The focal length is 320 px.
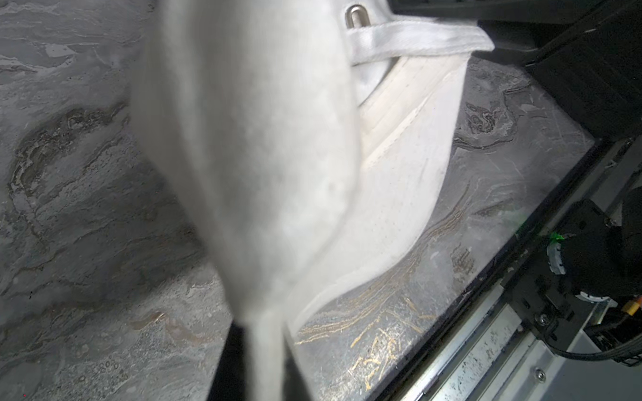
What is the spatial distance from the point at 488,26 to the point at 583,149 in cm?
47.7

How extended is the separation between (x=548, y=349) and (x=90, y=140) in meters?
0.53

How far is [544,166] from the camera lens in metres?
0.50

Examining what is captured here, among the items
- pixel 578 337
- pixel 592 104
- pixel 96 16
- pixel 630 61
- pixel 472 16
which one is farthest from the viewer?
pixel 592 104

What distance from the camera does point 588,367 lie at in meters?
0.42

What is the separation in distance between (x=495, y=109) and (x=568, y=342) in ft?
0.93

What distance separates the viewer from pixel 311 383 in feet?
1.04

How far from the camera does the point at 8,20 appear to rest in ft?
0.99

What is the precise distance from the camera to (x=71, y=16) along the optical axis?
13.02 inches

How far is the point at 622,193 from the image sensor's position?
1.744 ft

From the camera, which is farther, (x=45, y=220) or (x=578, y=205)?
(x=578, y=205)

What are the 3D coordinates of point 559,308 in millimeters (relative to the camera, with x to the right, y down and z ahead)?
(249, 104, 416)

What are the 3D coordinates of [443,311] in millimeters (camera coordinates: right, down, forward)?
(124, 107, 385)

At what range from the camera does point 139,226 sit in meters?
0.30

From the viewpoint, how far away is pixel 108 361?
261 millimetres

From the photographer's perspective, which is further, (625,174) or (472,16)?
(625,174)

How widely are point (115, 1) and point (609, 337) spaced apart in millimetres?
689

